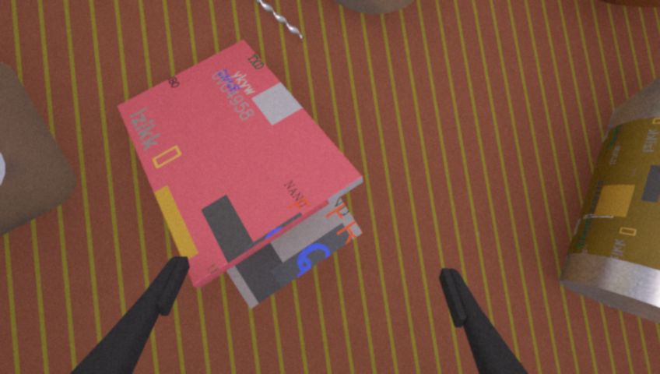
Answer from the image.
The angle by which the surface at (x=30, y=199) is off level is 90°.
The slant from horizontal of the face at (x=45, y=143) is 90°.
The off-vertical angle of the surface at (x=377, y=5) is 0°.
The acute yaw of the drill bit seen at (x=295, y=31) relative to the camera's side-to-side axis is 39°.
